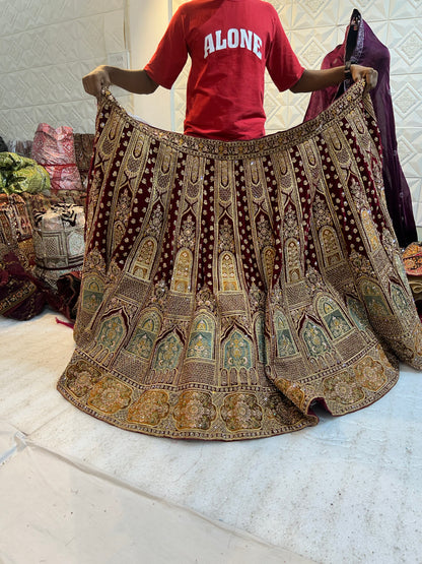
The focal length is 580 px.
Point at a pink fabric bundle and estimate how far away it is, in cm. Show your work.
Position in the image: (57, 157)
Edges: (44, 123), (70, 189)
Size in the image = √((70 − 44)² + (189 − 123)²) = 71 px
True size ≈ 36.0 cm
Distance from the camera = focal length × true size ÷ size in the image = 580 × 36.0 ÷ 71 = 294.1 cm
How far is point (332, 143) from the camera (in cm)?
161.4
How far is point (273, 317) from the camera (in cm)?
155.3
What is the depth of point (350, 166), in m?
1.622
